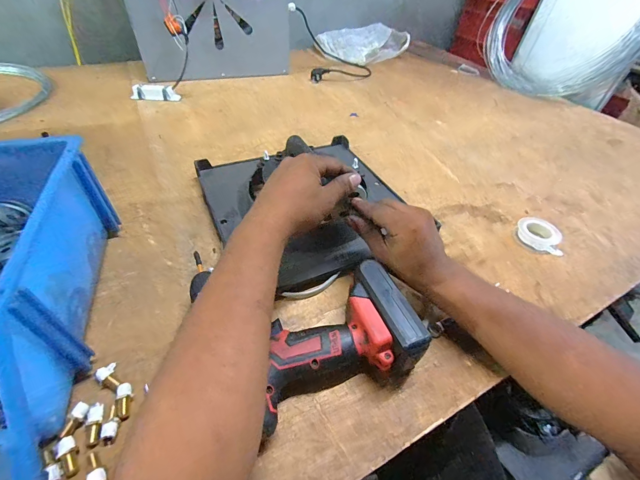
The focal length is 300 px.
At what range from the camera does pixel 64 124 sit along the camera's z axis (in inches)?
25.39

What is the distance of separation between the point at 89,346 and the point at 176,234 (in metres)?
0.179

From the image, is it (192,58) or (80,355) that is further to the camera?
(192,58)

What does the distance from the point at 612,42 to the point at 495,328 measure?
110.3 cm

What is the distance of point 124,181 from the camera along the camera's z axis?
52.1 cm

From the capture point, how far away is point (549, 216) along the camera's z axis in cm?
53.9

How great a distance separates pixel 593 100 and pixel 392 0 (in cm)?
87.5

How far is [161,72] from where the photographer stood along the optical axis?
2.639 ft

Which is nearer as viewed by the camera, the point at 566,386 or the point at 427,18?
the point at 566,386

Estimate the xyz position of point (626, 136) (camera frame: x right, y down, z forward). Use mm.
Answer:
(830, -281, 824)

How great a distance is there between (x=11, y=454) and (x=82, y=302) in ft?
0.473

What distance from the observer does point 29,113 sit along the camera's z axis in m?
0.664

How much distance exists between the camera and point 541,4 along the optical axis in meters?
1.032

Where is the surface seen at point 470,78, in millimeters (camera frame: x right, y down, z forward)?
(536, -574, 1084)

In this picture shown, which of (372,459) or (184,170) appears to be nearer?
(372,459)

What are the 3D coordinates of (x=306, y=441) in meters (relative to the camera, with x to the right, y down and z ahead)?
(-0.013, 0.183, 0.276)

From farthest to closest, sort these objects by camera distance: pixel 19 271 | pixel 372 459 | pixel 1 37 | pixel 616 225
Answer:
pixel 1 37 > pixel 616 225 > pixel 372 459 > pixel 19 271

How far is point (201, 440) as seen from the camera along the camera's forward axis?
0.597 ft

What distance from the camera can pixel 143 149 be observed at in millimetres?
596

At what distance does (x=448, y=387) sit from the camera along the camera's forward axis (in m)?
0.316

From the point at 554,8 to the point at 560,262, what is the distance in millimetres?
1043

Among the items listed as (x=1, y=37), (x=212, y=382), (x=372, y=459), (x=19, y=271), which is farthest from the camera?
(x=1, y=37)

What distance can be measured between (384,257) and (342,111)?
586 millimetres
